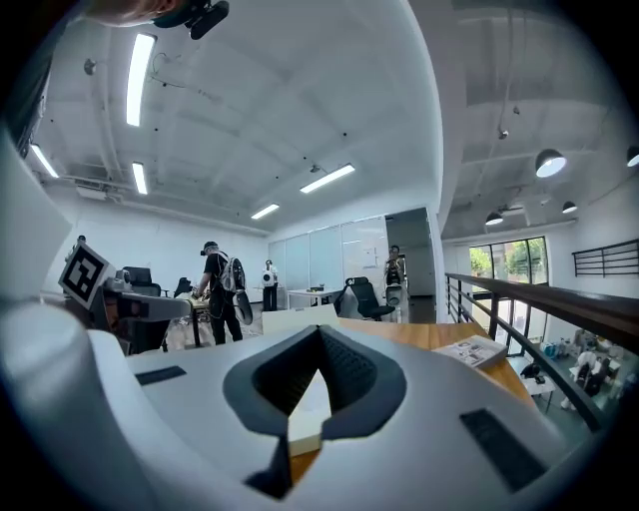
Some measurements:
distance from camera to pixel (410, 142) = 2.4 m
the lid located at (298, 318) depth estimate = 0.6 m
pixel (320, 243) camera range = 4.1 m
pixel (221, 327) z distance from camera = 1.5 m
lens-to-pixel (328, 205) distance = 4.1 m
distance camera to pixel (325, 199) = 4.2 m
